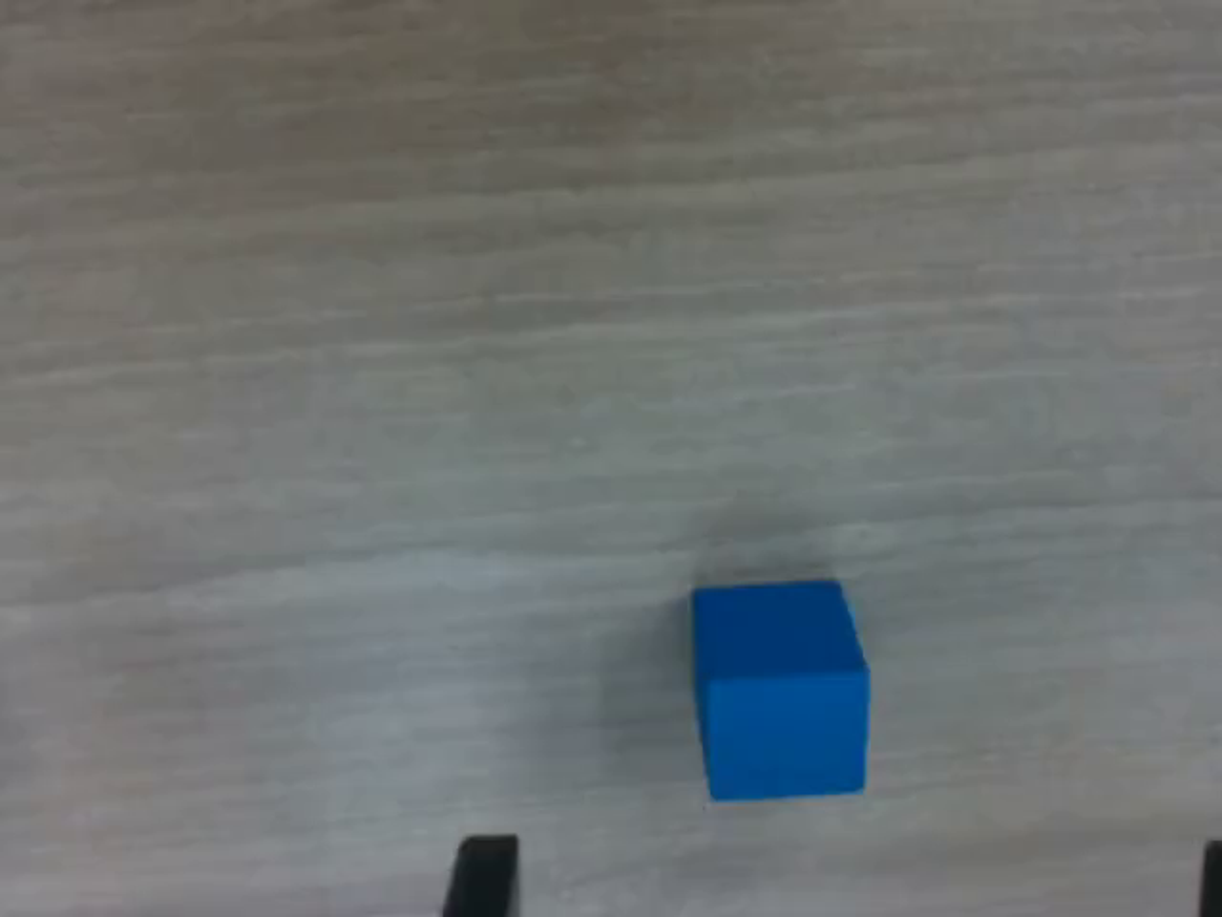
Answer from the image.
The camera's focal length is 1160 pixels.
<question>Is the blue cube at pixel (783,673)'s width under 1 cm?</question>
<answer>No.</answer>
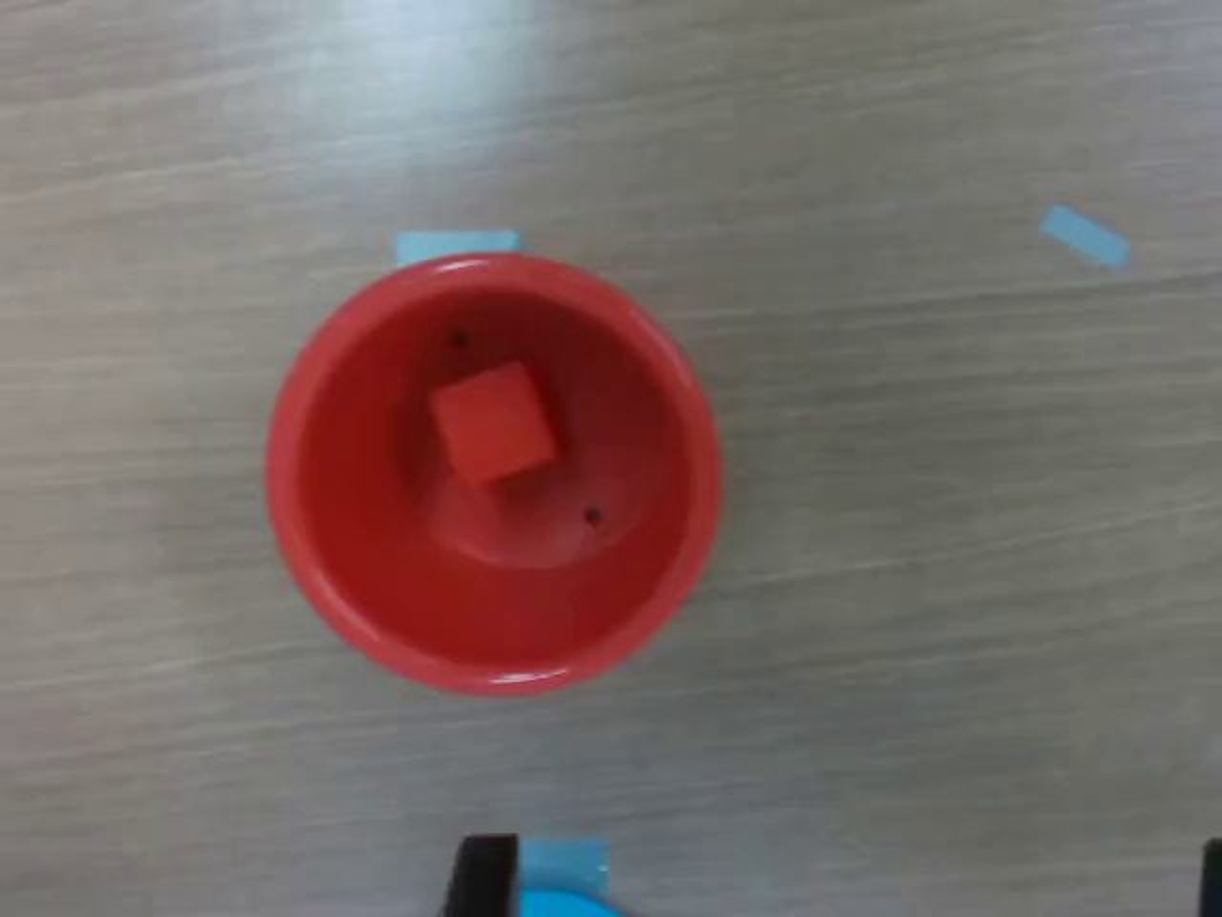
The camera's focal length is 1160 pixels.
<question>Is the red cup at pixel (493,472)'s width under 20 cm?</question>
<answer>Yes.</answer>
